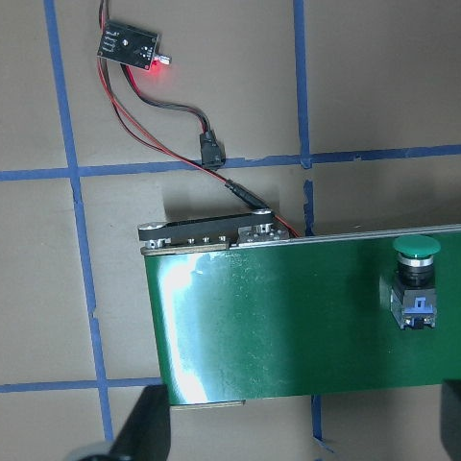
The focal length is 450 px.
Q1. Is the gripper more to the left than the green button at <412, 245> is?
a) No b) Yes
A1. b

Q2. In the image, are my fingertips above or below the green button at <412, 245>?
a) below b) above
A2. a

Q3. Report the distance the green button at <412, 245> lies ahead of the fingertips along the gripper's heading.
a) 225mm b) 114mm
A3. a

